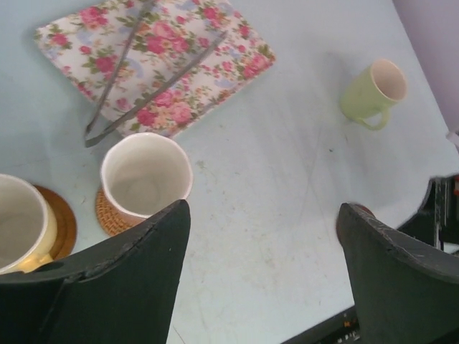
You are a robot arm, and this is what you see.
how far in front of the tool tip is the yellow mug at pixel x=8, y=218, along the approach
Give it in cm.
8.3 cm
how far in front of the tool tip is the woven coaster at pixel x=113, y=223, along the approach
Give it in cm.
10.7 cm
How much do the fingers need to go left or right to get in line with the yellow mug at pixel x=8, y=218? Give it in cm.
Left: 26.3 cm
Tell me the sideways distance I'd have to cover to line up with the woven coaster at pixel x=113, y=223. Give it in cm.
Left: 18.2 cm
